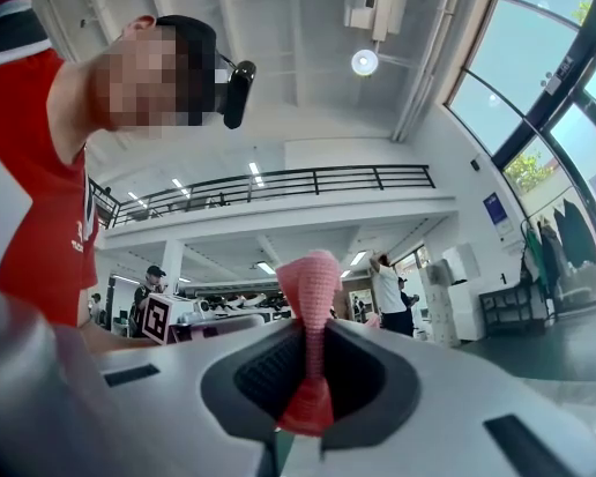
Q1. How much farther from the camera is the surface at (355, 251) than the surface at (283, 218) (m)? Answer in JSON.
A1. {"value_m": 2.13}

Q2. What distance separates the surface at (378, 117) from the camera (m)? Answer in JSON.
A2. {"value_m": 3.95}

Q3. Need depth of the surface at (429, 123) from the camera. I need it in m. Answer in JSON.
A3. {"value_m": 2.81}

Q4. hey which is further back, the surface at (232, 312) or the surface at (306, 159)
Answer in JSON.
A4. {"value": "surface at (306, 159)"}

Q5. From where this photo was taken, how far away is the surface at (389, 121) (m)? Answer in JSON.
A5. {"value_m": 3.86}

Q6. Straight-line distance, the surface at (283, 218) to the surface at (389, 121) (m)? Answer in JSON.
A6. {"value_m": 4.20}

